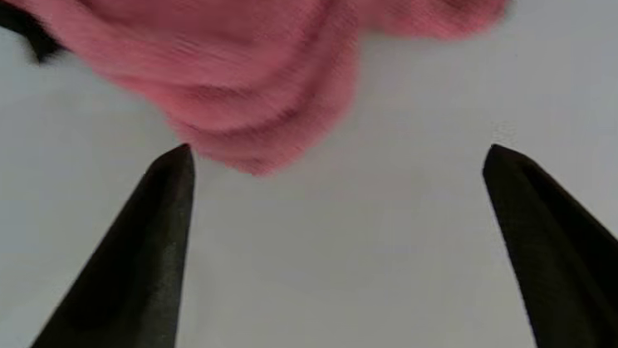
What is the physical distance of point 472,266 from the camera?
0.249m

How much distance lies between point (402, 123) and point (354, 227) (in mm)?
49

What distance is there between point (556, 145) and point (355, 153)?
0.094 metres

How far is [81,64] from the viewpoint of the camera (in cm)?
18.9

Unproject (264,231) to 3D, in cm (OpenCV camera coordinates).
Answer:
(-1.9, 2.4, 22.2)

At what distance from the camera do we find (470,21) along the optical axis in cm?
20.3

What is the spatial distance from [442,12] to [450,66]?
2.9 centimetres

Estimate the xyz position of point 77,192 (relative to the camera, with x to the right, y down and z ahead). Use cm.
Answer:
(-8.8, 0.7, 20.2)

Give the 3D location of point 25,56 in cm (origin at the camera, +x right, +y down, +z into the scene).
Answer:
(-9.9, -4.1, 18.4)

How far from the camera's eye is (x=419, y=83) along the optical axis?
21.6 cm

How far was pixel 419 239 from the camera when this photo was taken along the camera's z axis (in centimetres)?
23.9

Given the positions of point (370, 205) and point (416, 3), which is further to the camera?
point (370, 205)

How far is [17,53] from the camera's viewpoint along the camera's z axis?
0.601 ft

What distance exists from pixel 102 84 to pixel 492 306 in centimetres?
20.3

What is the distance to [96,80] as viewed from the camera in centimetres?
19.1

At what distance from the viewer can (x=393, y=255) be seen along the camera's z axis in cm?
23.9

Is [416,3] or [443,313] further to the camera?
[443,313]

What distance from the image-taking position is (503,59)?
0.722ft

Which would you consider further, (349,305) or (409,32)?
(349,305)

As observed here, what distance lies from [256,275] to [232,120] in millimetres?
80

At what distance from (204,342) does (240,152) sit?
9.3 cm
